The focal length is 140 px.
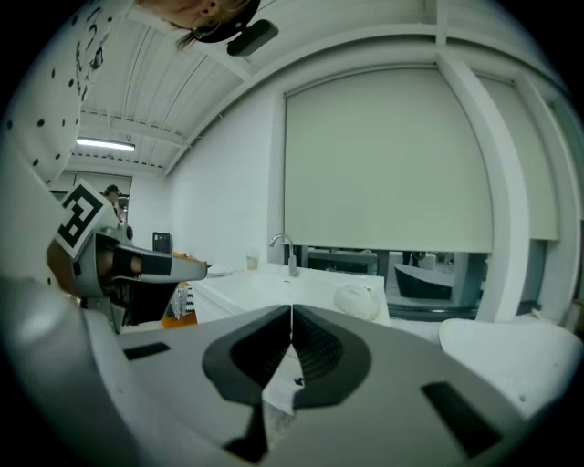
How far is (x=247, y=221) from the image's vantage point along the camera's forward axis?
1.083 metres

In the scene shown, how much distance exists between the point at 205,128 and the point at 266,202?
172.3 centimetres

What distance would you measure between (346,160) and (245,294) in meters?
1.028

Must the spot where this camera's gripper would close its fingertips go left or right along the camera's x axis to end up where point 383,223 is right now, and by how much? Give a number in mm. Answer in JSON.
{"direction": "right", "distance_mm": 550}

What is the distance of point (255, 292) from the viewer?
623 millimetres

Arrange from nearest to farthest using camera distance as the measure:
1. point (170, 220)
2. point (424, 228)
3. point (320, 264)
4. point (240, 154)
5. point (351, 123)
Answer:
1. point (424, 228)
2. point (351, 123)
3. point (240, 154)
4. point (320, 264)
5. point (170, 220)

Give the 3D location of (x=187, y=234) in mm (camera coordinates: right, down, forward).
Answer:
(-1600, -20, 1719)

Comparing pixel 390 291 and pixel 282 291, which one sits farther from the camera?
pixel 390 291

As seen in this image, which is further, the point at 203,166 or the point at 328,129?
the point at 203,166

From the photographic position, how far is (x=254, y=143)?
1.067 m

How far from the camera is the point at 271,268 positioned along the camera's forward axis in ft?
3.130

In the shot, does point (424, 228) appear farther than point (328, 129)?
No

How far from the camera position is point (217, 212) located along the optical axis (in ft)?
4.269

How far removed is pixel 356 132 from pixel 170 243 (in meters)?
3.397

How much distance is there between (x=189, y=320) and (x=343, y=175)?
5.181 ft

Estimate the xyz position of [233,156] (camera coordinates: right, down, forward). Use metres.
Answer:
(-0.637, -0.808, 1.206)

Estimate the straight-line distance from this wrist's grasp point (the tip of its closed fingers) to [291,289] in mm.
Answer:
636

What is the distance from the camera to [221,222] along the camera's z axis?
1268 mm

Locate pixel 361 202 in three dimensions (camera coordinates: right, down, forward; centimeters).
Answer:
(42.5, -21.6, 83.0)

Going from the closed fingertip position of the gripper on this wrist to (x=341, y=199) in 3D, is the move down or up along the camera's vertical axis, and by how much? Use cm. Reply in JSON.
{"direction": "up", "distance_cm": 30.5}

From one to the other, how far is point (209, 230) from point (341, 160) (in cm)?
146.4

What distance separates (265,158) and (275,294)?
0.993 meters

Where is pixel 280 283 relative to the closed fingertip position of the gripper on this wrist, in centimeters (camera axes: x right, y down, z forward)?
(-8.4, 22.1, 66.7)

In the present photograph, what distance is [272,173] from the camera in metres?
0.962

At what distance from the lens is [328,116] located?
898mm

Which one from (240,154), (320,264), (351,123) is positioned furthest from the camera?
(320,264)

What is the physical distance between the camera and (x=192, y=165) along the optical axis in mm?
1736
